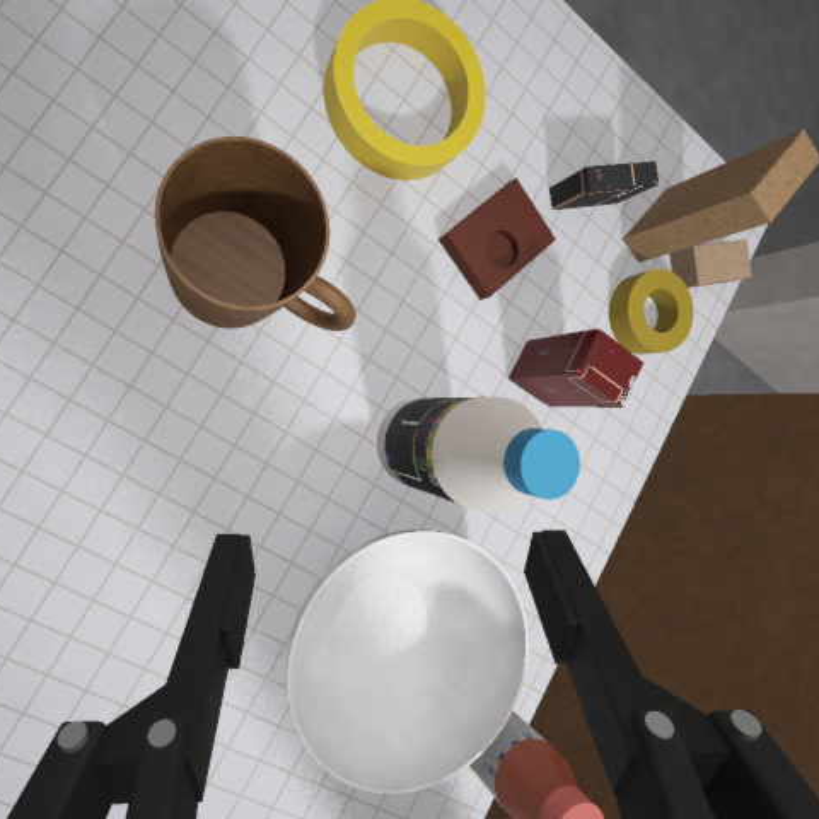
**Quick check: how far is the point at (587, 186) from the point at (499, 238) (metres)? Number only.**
0.06

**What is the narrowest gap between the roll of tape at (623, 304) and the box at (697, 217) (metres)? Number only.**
0.01

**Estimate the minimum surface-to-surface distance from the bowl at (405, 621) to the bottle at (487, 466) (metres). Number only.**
0.02

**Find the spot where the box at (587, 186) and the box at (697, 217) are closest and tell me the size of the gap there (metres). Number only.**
0.02

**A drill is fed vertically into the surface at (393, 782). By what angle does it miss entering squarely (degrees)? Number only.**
80

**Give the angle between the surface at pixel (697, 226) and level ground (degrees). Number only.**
90

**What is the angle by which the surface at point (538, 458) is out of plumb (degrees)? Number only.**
90

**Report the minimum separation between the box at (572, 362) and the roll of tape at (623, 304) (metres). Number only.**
0.05

